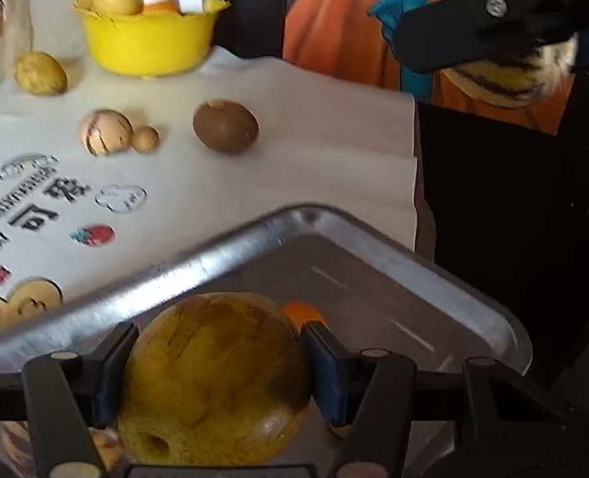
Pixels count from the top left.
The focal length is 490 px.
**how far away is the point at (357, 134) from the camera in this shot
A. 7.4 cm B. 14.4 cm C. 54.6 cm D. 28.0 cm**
C

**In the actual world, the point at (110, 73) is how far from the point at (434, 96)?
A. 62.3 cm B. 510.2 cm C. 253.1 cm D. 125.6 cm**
A

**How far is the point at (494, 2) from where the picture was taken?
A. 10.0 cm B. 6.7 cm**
A

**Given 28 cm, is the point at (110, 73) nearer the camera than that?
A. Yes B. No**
B

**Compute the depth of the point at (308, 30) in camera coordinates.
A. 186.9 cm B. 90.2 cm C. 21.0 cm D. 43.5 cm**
B

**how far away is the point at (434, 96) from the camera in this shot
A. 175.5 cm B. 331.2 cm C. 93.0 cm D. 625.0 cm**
C

